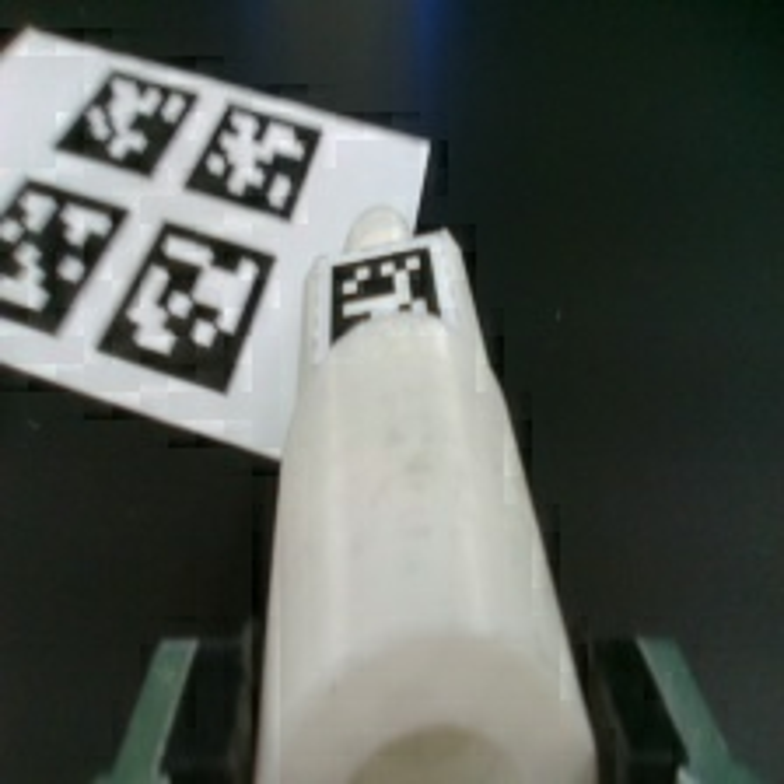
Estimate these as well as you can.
Confirm or deny: the square tag near (190,313) is wider than 2 cm. Yes or no?
Yes

How far is the square tag near (190,313) from me, looking through this camera? In cm, please. A rough figure will do.
Approx. 17 cm

